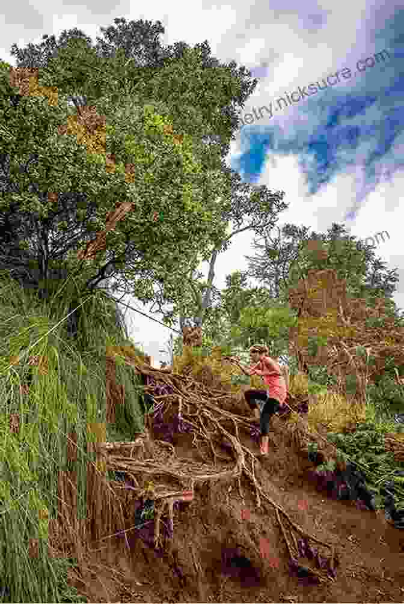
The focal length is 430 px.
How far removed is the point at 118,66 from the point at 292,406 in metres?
9.68

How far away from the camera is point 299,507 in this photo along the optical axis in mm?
4641

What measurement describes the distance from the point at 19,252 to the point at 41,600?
3938 mm

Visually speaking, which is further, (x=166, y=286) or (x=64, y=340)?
(x=166, y=286)

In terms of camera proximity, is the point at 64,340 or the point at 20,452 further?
the point at 64,340

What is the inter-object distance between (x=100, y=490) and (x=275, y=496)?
2293 millimetres

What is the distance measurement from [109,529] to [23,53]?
12398mm

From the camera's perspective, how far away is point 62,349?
11.7ft

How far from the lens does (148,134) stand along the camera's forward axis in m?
6.26

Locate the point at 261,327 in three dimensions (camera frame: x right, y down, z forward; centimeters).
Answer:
(165, 70, 1198)

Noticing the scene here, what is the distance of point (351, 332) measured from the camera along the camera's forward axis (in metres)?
10.2

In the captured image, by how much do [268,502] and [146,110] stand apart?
6649 mm

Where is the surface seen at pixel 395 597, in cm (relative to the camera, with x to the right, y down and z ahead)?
(153, 234, 344)

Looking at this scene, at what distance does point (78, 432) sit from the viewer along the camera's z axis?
2848mm

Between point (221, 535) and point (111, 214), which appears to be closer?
point (221, 535)

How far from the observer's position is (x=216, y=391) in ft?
20.0

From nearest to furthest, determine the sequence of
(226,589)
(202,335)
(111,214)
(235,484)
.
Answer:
(226,589) → (235,484) → (111,214) → (202,335)

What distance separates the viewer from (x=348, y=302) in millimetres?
12414

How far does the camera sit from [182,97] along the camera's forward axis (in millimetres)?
11078

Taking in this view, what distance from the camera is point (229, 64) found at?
1223 cm

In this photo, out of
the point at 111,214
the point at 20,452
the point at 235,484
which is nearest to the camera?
the point at 20,452

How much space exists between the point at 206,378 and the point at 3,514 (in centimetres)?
467

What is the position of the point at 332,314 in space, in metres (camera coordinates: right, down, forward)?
(3.45, 0.33, 11.51)
